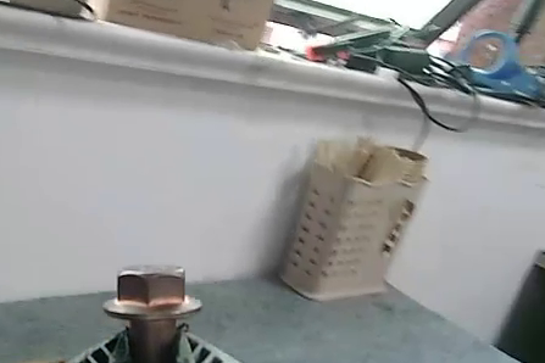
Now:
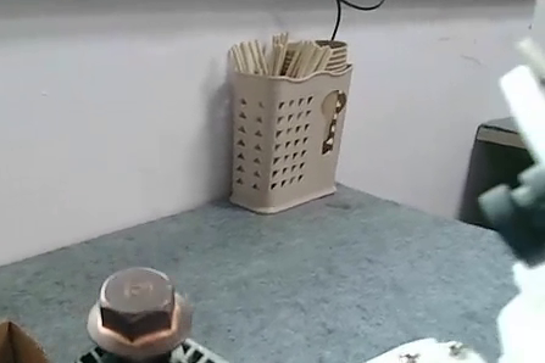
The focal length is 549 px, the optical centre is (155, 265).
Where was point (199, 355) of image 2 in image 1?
on the gripper
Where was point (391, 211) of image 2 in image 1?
[435, 324]
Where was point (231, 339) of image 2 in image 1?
out of view
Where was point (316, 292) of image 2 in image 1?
out of view
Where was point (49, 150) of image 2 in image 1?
[128, 202]
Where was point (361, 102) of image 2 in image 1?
[429, 215]
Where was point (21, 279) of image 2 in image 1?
[75, 313]
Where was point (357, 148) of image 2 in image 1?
[414, 251]
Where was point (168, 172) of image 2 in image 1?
[230, 241]
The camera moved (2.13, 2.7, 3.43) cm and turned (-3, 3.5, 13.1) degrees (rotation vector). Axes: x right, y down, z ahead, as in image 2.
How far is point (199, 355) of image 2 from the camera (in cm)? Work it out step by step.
Same point in image 1: it moves with the camera, so can't triangulate
Depth by eye ≈ 11.8 cm
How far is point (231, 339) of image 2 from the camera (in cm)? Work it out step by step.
Same point in image 1: out of view, so can't triangulate
Depth by eye ≈ 42.8 cm
